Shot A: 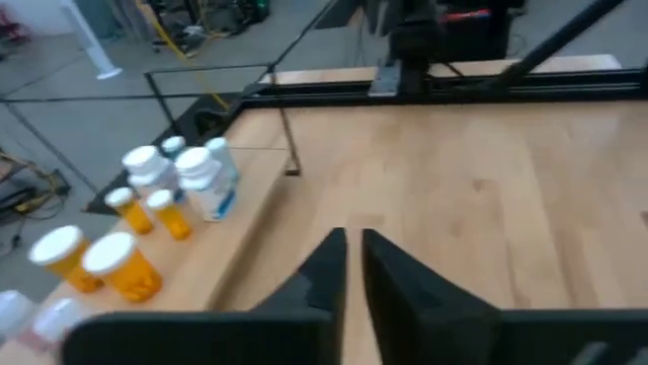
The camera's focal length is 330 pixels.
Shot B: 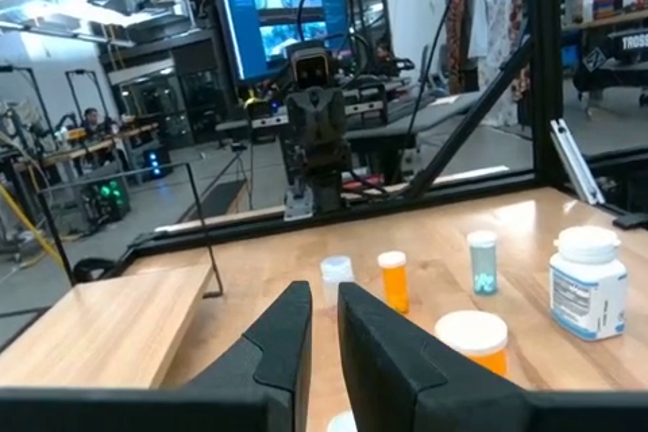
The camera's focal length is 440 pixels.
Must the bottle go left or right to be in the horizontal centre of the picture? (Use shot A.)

Right.

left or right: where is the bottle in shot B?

Right.

